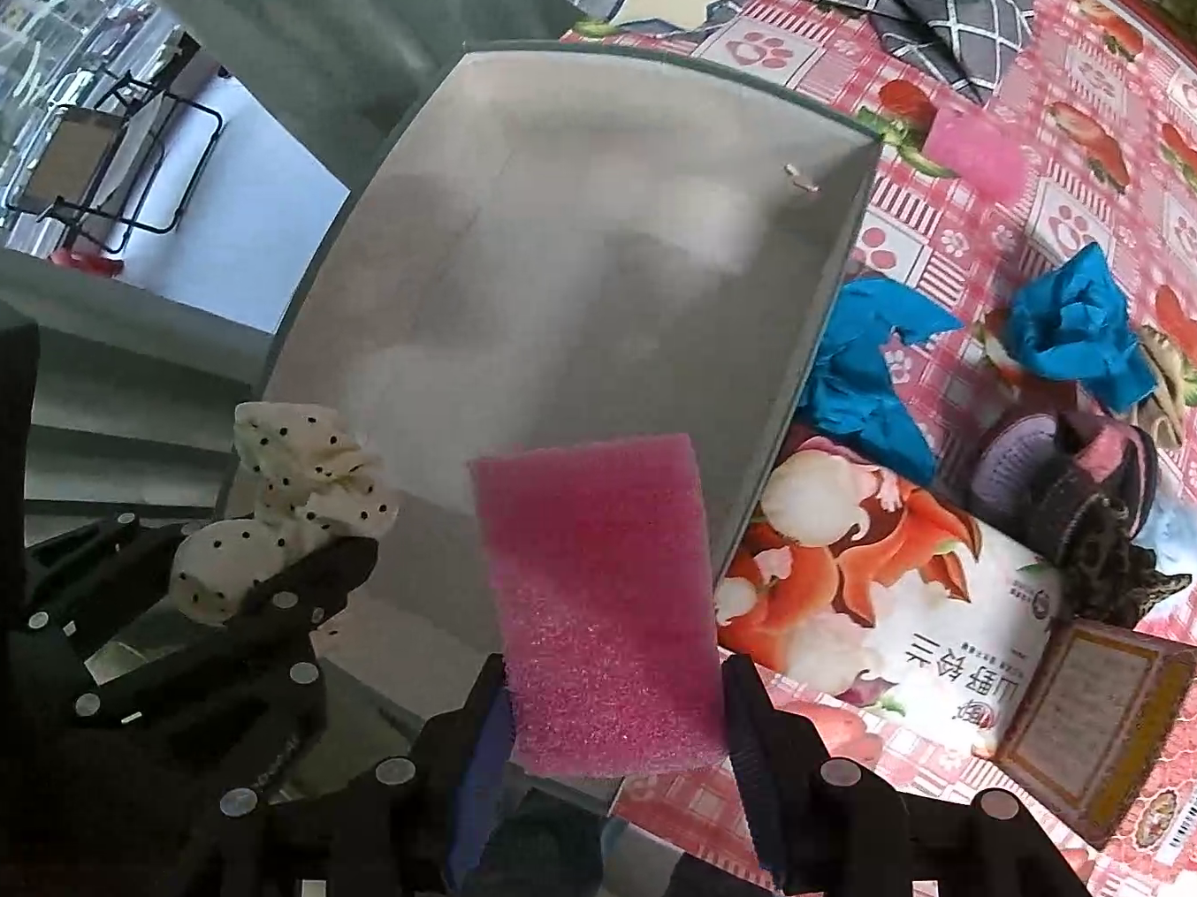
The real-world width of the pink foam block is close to 42 millimetres.
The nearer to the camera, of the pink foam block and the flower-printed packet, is the pink foam block.
